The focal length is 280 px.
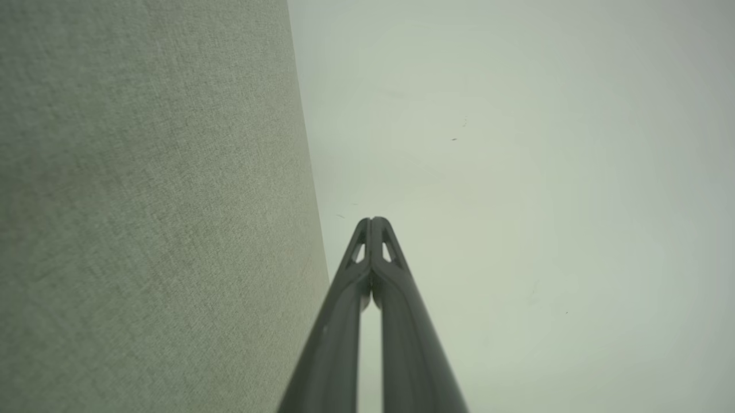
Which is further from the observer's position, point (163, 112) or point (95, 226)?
point (163, 112)

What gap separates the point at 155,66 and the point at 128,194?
0.080 metres

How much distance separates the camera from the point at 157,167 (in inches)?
6.41

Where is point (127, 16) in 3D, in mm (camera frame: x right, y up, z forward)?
(-132, 111, 143)

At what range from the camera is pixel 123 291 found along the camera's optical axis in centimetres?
14.1

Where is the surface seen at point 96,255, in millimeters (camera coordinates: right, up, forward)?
(-131, -18, 128)

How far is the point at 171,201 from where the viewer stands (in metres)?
0.173

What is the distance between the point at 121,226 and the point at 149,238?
0.018 meters

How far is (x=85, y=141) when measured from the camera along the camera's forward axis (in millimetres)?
123

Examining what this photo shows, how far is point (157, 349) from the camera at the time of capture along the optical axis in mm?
160

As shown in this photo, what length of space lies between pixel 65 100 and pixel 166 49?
77mm

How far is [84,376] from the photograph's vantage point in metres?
0.121

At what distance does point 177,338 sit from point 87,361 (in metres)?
0.053

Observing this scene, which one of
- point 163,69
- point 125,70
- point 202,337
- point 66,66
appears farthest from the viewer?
point 202,337

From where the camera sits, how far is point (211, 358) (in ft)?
0.667

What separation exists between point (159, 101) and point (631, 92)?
629mm

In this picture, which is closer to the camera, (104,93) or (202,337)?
(104,93)

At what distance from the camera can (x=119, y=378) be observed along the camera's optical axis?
13.8 centimetres

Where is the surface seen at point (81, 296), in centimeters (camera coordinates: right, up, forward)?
(-13.2, -3.6, 12.1)

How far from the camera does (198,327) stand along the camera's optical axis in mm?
192

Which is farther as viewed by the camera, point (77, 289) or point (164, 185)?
point (164, 185)

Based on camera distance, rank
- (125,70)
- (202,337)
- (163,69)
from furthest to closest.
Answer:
(202,337)
(163,69)
(125,70)
